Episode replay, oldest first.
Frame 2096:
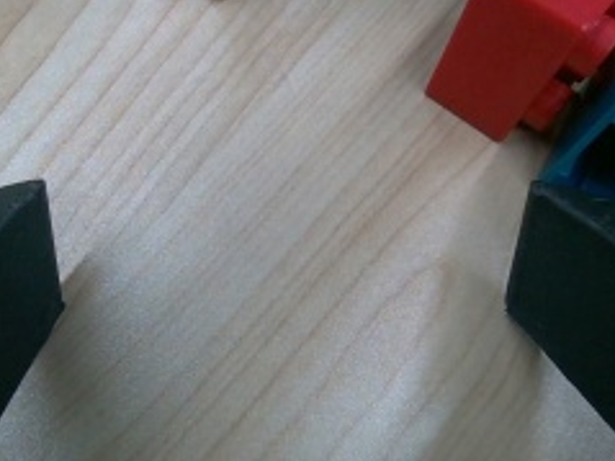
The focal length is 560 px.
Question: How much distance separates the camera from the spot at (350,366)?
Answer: Roughly 0.097 metres from the viewpoint.

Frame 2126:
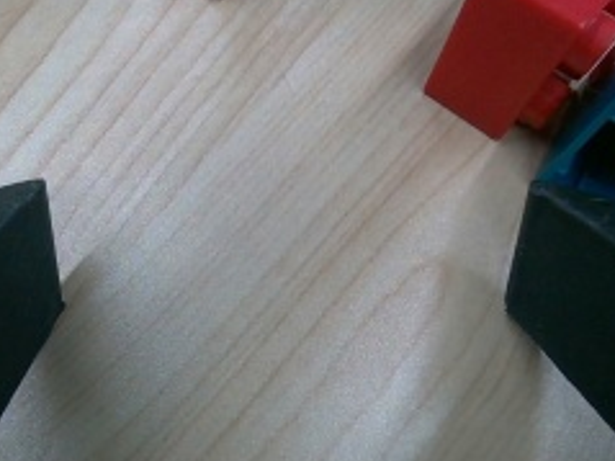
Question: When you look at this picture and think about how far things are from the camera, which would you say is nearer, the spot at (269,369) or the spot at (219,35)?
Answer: Should be the spot at (269,369).

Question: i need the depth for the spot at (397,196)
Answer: Looks like 0.111 metres.

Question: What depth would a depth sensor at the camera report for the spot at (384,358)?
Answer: I'd say 0.098 metres.

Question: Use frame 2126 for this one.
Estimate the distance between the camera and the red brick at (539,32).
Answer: 0.095 metres from the camera.

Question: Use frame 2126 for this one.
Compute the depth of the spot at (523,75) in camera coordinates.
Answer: Roughly 0.103 metres.

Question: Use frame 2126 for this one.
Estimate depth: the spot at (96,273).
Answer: About 0.098 metres from the camera.

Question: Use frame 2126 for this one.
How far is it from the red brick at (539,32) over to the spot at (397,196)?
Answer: They're about 0.036 metres apart.

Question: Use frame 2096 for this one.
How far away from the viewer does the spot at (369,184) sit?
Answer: About 0.111 metres.

